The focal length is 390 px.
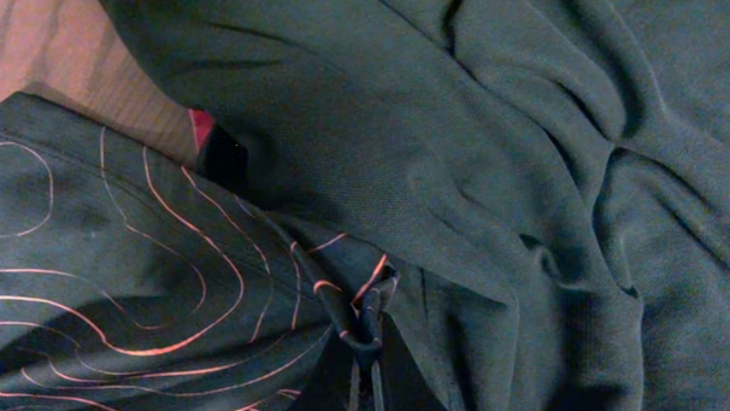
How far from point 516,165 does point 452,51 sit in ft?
0.183

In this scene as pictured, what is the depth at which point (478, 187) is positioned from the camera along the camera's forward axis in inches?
6.68

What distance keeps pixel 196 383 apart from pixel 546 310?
0.148 meters

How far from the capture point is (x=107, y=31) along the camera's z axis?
16.8 cm

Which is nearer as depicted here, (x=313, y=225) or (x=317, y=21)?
(x=313, y=225)

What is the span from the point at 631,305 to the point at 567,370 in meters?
0.038

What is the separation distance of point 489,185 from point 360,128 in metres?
0.069

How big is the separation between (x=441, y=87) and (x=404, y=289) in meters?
0.087

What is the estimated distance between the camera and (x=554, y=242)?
6.48 inches

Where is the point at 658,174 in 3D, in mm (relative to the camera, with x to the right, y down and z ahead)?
(124, -13, 164)

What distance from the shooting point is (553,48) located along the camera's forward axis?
0.156 meters

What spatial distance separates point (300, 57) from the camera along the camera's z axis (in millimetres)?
147

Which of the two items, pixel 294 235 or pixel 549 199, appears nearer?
pixel 294 235

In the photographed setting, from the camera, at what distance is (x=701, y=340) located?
16.1 cm

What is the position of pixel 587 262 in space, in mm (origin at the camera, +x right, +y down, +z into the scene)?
(89, 23, 156)

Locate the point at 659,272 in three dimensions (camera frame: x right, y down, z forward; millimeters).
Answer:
(127, 29, 168)

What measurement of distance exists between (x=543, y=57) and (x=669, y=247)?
100 mm

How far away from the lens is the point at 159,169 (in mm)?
163

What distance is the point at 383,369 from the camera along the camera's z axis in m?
0.070

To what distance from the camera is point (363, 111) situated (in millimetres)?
137

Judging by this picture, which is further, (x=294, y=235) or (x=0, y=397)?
(x=0, y=397)
